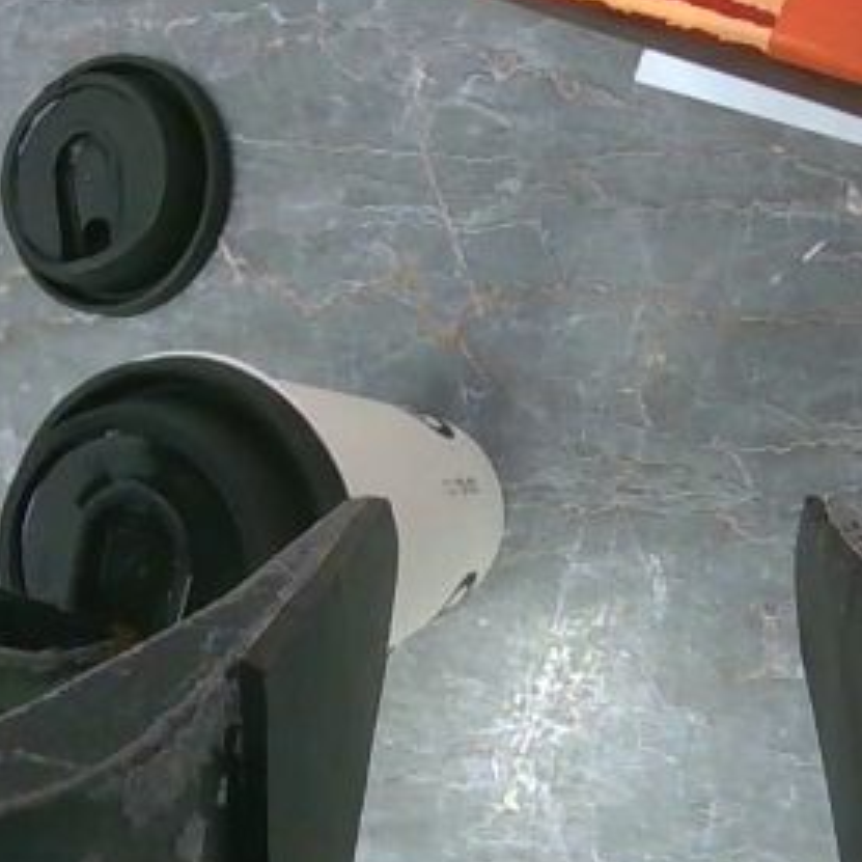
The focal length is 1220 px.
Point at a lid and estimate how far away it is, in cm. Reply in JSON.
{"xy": [113, 169], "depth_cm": 39.9}
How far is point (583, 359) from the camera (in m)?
0.362
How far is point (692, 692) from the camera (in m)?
0.346
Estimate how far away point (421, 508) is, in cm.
30.4
